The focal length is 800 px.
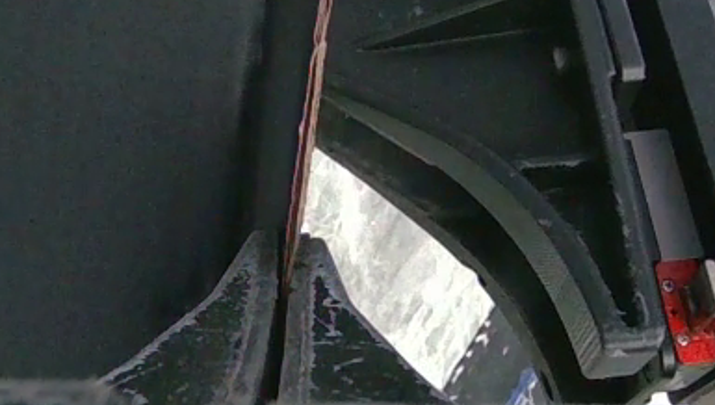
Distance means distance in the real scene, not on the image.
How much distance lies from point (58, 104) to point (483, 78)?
0.088m

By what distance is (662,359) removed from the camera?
150 mm

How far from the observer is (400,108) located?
16.9 cm

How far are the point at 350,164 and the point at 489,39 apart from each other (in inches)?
2.13

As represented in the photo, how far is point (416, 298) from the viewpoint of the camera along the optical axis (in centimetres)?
33.8

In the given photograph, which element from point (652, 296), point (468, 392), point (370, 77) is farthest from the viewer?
point (468, 392)

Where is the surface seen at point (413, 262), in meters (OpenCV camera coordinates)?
(0.022, 0.024, 0.328)

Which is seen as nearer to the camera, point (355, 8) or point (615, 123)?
point (615, 123)

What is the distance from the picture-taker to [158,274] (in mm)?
148

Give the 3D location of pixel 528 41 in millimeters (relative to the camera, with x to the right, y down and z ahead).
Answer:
(37, -35, 173)

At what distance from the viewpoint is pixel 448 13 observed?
0.173 meters

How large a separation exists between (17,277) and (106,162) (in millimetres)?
28

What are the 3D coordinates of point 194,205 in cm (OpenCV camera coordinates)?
(-3.1, 0.0, 14.9)

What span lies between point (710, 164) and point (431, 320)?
0.214 meters

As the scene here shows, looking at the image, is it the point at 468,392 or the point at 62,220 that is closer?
the point at 62,220

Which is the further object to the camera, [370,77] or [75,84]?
[370,77]

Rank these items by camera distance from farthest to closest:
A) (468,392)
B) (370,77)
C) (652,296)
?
(468,392) > (370,77) > (652,296)

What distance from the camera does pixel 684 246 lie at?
15.4 cm

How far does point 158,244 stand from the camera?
14.9cm

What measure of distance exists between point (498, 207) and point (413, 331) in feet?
0.619

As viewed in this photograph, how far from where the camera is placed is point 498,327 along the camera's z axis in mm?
400

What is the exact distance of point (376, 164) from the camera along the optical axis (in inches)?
8.16

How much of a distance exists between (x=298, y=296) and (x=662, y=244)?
7.9 cm
